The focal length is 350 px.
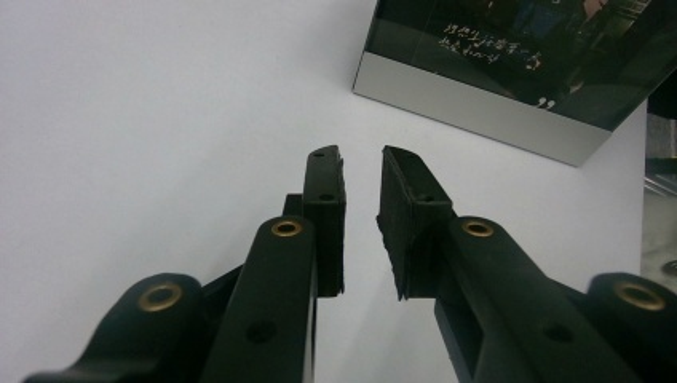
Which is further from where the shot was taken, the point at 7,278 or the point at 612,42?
the point at 612,42

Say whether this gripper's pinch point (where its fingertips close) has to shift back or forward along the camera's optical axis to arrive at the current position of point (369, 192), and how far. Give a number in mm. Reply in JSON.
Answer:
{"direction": "forward", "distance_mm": 88}

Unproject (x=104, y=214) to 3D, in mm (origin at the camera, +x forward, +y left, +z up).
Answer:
(167, 114, -11)

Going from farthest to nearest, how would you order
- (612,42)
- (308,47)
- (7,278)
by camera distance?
(308,47), (612,42), (7,278)

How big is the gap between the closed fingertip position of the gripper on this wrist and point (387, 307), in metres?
0.08

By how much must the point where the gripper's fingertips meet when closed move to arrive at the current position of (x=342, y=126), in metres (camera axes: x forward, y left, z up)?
(0.109, 0.002, 0.036)

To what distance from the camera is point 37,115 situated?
0.621 feet

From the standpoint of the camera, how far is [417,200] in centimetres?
8.2

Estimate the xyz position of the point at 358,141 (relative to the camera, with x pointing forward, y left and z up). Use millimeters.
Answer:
(212, -12, 31)

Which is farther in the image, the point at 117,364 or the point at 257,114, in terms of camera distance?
the point at 257,114

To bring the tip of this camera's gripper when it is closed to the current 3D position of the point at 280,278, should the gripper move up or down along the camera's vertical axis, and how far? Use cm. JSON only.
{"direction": "down", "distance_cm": 2.0}

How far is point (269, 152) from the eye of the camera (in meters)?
0.20

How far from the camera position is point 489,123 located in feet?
0.72

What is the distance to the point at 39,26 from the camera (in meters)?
0.22

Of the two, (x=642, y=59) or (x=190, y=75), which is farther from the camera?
(x=190, y=75)

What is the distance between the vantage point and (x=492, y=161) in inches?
8.67

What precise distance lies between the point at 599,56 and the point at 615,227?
4.00 inches

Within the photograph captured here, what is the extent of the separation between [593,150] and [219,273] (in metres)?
0.23

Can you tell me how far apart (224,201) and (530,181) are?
184 millimetres

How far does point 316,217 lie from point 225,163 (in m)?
0.12

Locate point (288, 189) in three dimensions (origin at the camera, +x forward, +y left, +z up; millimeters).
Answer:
(189, 27, 1)

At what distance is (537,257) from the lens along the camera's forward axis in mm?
190

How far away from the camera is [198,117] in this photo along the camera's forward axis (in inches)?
8.05

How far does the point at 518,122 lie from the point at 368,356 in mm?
166

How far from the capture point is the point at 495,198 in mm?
206

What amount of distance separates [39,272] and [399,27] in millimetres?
214

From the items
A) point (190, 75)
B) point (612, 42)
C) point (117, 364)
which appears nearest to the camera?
point (117, 364)
